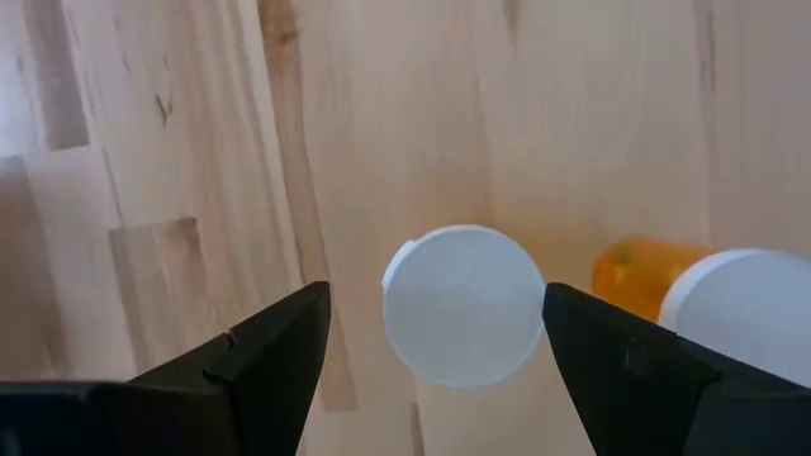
With depth held fixed, what translation aligns the gripper with the white cap at (736, 308) (centimetres)? Round it. Answer in JSON. Positive means right and down.
Answer: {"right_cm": 8, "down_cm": 0}
The small cap at (463, 280) is how far from the camera (centimetres)? Round it. Answer in JSON.
Answer: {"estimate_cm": 11}
